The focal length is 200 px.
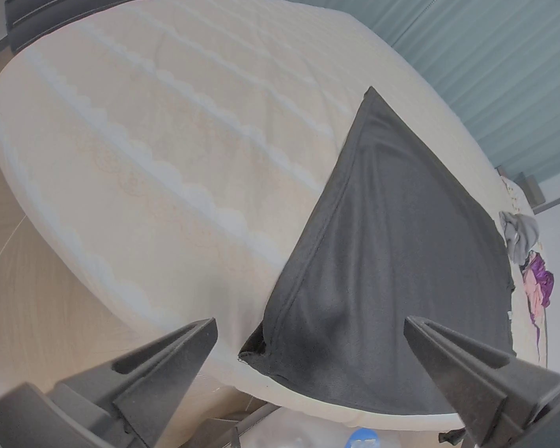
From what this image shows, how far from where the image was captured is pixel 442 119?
553mm

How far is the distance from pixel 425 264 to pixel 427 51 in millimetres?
1595

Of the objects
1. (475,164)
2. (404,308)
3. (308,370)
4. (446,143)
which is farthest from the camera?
(475,164)

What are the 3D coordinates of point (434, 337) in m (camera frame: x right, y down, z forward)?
(0.060, 0.046, 0.060)

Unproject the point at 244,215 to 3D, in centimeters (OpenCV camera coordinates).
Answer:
(-2.6, -0.6, 14.8)

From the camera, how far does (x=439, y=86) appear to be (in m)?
0.998

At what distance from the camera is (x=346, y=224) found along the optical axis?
0.565 feet

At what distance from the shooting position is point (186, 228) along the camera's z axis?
0.426 ft

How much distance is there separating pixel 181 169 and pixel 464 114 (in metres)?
1.835

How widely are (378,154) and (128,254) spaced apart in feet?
0.897

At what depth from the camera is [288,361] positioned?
120mm

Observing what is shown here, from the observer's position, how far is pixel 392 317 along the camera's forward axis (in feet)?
0.506

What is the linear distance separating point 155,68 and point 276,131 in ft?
0.475

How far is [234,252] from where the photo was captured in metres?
0.136

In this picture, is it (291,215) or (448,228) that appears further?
(448,228)

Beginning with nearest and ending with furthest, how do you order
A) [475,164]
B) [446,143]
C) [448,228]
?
[448,228] < [446,143] < [475,164]

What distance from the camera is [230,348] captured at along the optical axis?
11.7 centimetres

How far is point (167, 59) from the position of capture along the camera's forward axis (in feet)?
0.568

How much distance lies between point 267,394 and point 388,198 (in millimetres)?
220

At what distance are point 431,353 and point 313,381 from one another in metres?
0.092

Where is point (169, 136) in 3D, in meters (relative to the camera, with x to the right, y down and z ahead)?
(-0.088, -0.067, 0.146)

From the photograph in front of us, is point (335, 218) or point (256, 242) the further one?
point (335, 218)

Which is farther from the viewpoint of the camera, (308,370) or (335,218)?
(335,218)
